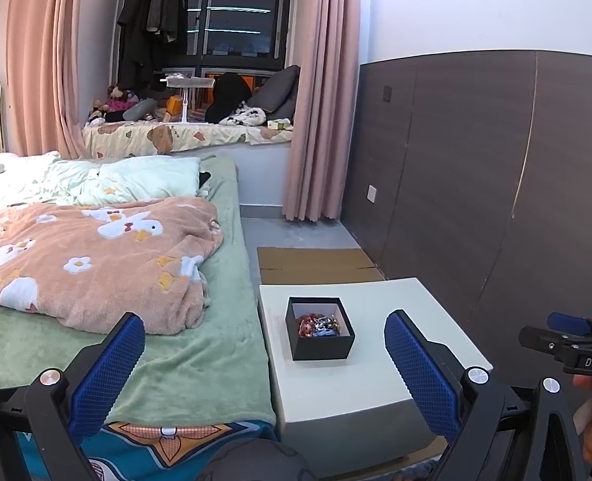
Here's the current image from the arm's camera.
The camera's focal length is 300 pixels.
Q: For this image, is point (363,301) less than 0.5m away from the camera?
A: No
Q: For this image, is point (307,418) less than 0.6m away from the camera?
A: Yes
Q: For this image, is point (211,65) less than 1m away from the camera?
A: No
